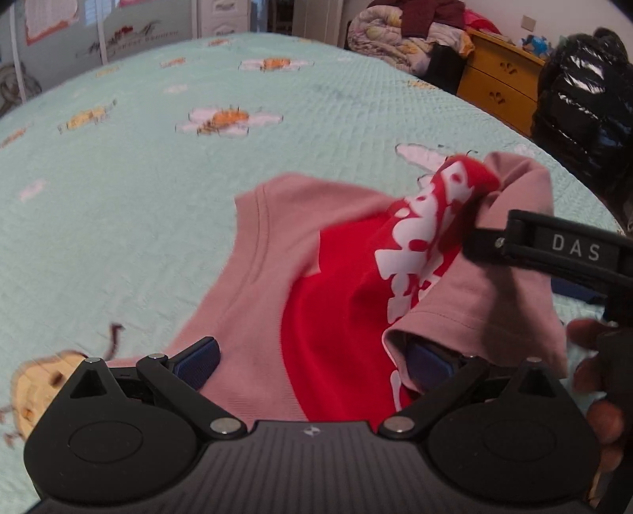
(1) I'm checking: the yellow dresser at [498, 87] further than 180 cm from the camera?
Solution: nope
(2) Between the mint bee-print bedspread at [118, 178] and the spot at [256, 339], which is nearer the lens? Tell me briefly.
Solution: Looks like the spot at [256, 339].
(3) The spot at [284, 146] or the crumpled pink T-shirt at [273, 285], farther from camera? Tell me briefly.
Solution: It would be the spot at [284, 146].
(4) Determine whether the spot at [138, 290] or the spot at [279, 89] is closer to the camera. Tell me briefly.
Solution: The spot at [138, 290], by the look of it.
